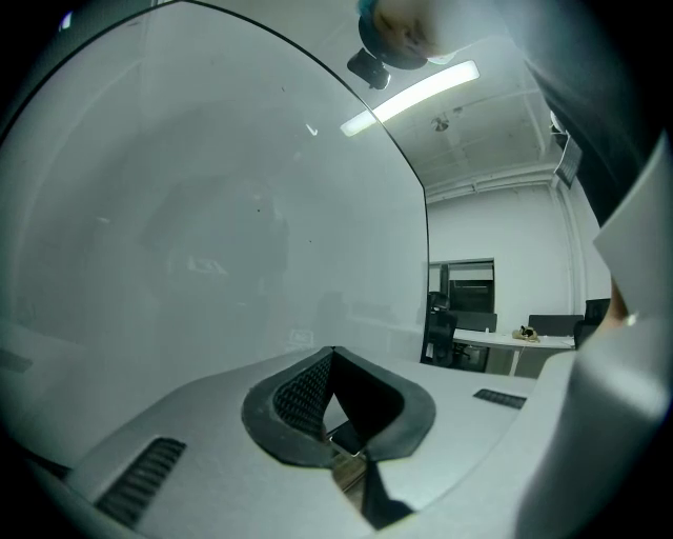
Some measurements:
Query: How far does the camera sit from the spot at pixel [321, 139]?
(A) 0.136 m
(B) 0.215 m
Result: B
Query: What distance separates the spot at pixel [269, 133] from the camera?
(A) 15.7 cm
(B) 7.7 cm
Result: A
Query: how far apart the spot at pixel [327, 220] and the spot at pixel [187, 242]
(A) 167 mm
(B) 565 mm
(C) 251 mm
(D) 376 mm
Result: A
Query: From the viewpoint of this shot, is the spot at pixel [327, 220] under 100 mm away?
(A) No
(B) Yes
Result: A
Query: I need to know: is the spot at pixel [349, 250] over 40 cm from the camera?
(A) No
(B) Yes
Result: A
